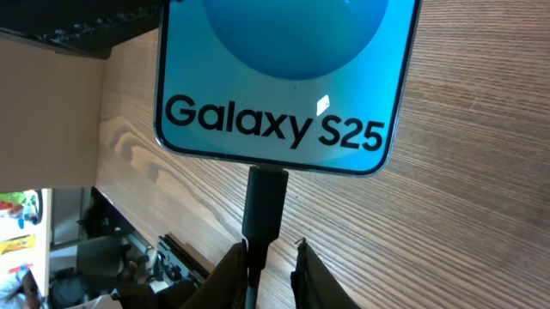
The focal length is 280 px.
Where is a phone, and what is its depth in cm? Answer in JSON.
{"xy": [281, 71], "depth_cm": 7.8}
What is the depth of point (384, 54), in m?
0.077
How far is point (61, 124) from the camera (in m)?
0.708
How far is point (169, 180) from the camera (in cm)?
54.3
